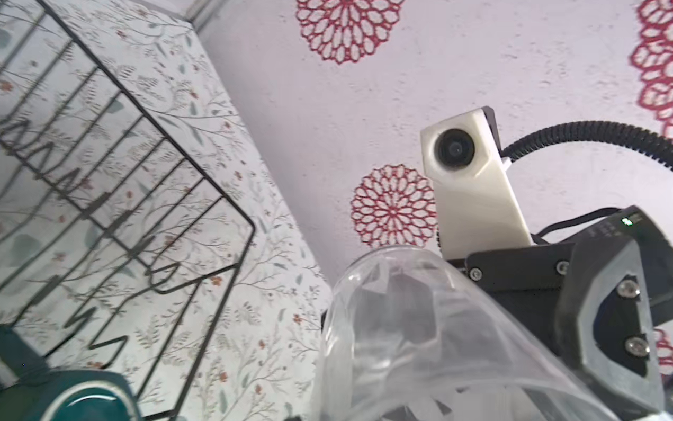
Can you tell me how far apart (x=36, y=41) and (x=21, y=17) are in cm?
2.9

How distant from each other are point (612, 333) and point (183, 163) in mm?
506

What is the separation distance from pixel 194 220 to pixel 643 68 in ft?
2.186

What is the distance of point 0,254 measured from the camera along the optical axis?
10.86 inches

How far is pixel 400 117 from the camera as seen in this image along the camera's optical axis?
673 millimetres

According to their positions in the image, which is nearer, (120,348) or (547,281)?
(547,281)

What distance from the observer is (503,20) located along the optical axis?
0.595 metres

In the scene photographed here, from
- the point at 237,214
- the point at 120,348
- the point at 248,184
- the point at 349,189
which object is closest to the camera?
the point at 120,348

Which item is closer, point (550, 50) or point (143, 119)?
point (143, 119)

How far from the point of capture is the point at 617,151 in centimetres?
57.1

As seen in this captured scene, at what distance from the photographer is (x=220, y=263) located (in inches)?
18.93

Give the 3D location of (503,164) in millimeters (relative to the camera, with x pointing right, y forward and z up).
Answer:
(98, 219, 25)

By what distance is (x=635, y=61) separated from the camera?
55.0cm

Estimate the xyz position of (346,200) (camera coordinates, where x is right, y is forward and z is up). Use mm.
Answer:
(14, 735, 16)

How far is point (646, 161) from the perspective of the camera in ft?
1.840

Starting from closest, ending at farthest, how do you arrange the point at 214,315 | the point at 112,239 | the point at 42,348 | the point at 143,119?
the point at 42,348 < the point at 112,239 < the point at 214,315 < the point at 143,119

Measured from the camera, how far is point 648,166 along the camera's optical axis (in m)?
0.562

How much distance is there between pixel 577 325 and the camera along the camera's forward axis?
0.111 meters

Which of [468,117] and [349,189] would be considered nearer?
[468,117]

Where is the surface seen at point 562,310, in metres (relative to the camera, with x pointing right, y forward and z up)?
(0.071, 0.116, -0.030)

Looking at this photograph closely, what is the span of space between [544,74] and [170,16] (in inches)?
25.71

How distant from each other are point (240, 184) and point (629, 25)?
2.019ft
